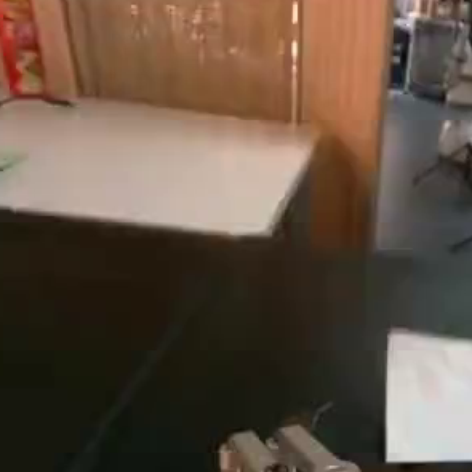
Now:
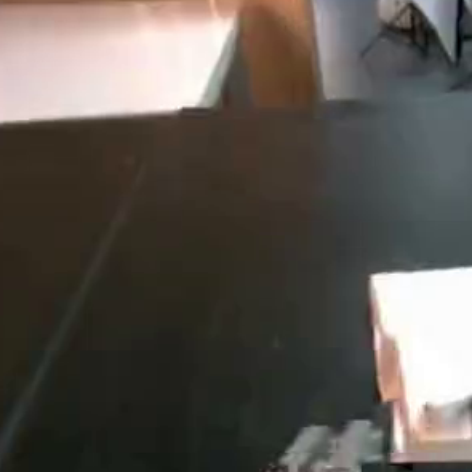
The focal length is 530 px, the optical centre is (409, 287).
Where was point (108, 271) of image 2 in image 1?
[146, 395]
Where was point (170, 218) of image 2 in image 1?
[215, 349]
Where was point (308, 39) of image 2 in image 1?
[373, 178]
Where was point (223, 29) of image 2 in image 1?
[300, 160]
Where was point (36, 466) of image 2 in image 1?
out of view
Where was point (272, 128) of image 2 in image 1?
[326, 272]
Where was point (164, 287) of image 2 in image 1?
[194, 424]
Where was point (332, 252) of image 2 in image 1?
[358, 418]
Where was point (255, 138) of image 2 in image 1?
[309, 279]
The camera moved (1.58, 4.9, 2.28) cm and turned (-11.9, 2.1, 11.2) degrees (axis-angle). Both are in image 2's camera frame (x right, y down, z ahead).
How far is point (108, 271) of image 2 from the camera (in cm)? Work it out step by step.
Same point in image 1: (146, 395)
Lens distortion: small
Without the rotation = (146, 395) rotated by (11.9, -2.1, -11.2) degrees = (145, 335)
Parallax in y = 335 - 271 = 64 px
Pixels from centre = 335 - 287 = 48 px
Depth = (focal length · move down - pixels from centre · move ahead) / parallax = (530 · 4.9 - 48 · 2.28) / 64 = (2597 - 109.44) / 64 = 2487.56 / 64 = 38.9 cm
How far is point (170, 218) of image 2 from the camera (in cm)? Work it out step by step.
Same point in image 1: (215, 349)
Lens distortion: small
Without the rotation = (215, 349) rotated by (11.9, -2.1, -11.2) degrees = (200, 278)
Parallax in y = 278 - 218 = 60 px
Pixels from centre = 278 - 287 = -9 px
Depth = (focal length · move down - pixels from centre · move ahead) / parallax = (530 · 4.9 - (-9) · 2.28) / 60 = (2597 - (-20.52)) / 60 = 2617.52 / 60 = 43.6 cm
